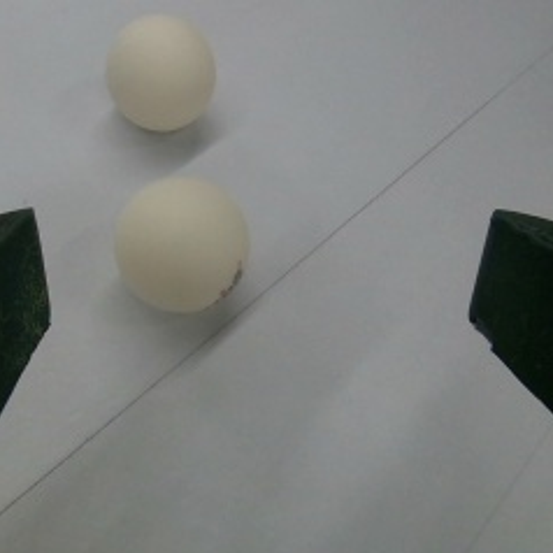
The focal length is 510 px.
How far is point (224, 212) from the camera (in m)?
0.140
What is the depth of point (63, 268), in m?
0.165
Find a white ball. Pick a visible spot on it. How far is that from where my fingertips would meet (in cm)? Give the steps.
Where the fingertips would meet: at (249, 256), depth ~ 10.8 cm
White ball: at (182, 235), depth ~ 13.6 cm
Ahead = object depth - fingertip depth = 13.6 - 10.8 = 2.8 cm
Right of the fingertips ~ -1.7 cm
Down from the fingertips ~ -0.7 cm
Distance = sqrt(ahead**2 + right**2 + down**2) = sqrt(2.8**2 + (-1.7)**2 + (-0.7)**2) = 3.3 cm
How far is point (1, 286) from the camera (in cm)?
8.0
